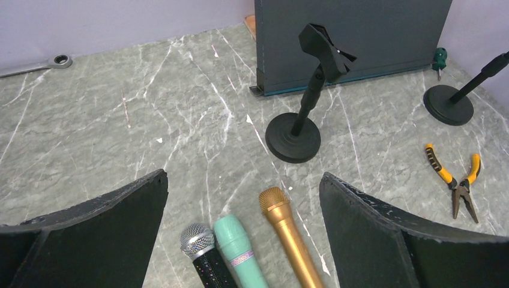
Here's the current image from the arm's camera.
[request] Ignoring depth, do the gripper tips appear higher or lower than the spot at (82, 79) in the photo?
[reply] Lower.
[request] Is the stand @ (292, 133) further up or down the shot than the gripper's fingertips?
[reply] Up.
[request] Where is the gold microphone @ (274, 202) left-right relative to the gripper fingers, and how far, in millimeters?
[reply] Right: 37 mm.
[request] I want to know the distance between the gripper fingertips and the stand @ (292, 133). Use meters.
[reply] 0.357 m.
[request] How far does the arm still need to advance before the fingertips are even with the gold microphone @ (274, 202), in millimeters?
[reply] 107 mm.
